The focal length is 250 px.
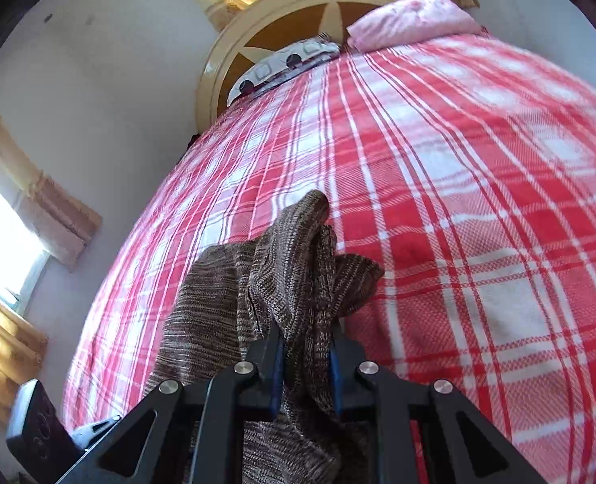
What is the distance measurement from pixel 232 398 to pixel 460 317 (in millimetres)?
137

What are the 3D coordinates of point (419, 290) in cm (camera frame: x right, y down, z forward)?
(8.3, 3.2, 15.2)

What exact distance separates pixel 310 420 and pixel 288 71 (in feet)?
4.22

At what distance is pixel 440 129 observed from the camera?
0.25 metres

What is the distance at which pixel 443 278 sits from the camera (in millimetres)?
148

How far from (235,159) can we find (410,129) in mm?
413

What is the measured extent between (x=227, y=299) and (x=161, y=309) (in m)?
0.25

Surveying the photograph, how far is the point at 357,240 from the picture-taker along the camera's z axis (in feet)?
0.69

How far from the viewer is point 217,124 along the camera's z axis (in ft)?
3.88

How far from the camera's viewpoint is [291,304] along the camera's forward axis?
0.10 m

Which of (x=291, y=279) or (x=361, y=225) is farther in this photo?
(x=361, y=225)

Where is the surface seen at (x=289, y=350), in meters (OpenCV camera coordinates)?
(-0.003, 0.043, 0.092)

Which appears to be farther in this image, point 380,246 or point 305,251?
point 380,246

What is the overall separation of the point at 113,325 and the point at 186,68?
174.1cm

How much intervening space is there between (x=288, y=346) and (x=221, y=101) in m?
1.80

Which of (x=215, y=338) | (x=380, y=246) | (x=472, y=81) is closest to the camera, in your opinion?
(x=215, y=338)

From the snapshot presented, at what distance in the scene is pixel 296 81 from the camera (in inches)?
34.77

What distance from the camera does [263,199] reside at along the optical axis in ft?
1.14

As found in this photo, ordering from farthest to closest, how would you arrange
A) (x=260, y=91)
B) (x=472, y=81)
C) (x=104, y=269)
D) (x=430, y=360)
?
(x=104, y=269) → (x=260, y=91) → (x=472, y=81) → (x=430, y=360)

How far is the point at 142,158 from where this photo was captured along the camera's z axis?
168.6 centimetres

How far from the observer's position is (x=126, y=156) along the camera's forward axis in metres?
1.55

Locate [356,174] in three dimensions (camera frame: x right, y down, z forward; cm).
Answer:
(6.6, -7.8, 26.9)

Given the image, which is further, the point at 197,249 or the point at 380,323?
the point at 197,249
